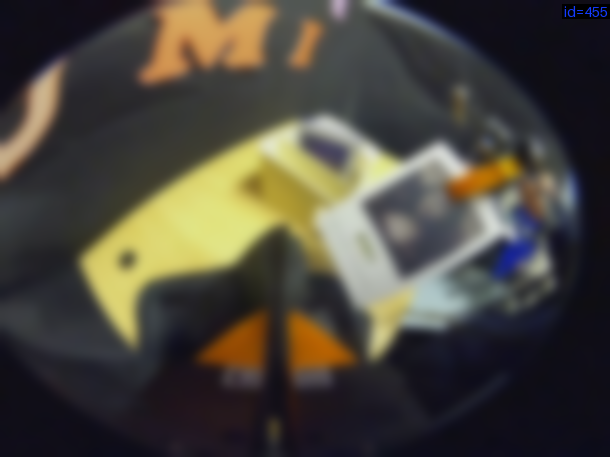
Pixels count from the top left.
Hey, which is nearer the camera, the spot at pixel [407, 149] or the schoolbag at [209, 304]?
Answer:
the schoolbag at [209, 304]
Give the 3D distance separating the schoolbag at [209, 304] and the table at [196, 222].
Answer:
approx 284 mm
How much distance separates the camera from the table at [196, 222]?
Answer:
About 496 mm from the camera.
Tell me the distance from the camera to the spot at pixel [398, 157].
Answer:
Estimated at 1284 mm.
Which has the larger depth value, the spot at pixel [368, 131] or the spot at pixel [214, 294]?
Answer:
The spot at pixel [368, 131] is more distant.
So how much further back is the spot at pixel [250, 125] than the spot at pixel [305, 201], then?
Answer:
Around 204 mm deeper.
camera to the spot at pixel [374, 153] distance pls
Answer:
626 mm from the camera.
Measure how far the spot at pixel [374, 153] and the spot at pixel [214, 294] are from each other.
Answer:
It's about 661 mm.
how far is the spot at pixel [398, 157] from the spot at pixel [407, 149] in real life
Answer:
It's about 109 mm.
